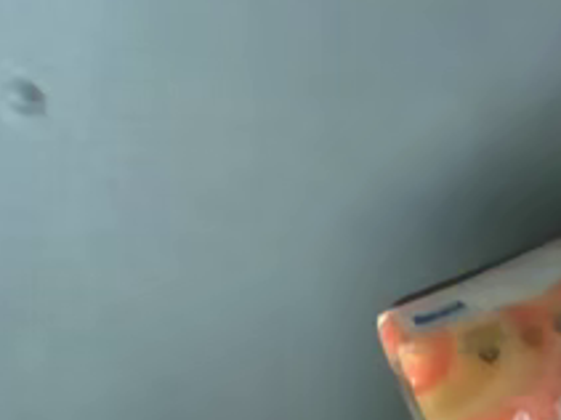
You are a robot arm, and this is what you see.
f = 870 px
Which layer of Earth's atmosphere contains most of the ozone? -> The stratosphere
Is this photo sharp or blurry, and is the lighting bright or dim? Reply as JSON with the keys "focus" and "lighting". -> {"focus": "blurry", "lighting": "dim"}
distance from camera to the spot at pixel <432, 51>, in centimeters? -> ~18.7 centimeters.
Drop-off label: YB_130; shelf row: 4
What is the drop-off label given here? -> The drop-off label is YB_130.
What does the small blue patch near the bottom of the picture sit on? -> The package's pale edge
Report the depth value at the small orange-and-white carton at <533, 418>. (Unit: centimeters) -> ~17.7 centimeters.
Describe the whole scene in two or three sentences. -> Most of the view is a plain blue-grey surface with a small dark mark near the upper left. In the lower right corner, part of a colourful package in red, orange and yellow with a pale edge comes into view. A soft shadow darkens the surface beside it.
